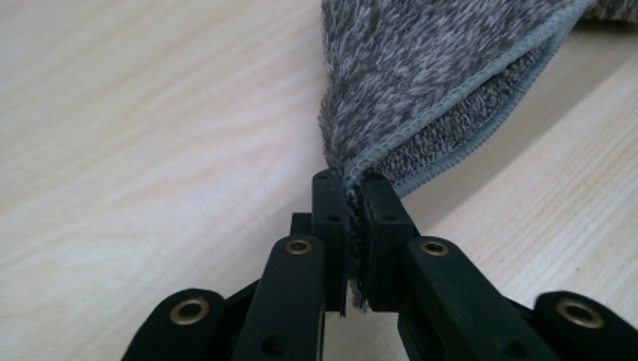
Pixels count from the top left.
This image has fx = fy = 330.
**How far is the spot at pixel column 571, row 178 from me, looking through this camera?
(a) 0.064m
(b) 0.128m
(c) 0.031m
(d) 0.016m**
b

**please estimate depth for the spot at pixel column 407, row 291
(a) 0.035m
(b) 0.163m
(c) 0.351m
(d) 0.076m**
d

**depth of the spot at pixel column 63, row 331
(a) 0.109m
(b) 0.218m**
a

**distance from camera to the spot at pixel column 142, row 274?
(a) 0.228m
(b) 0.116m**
b

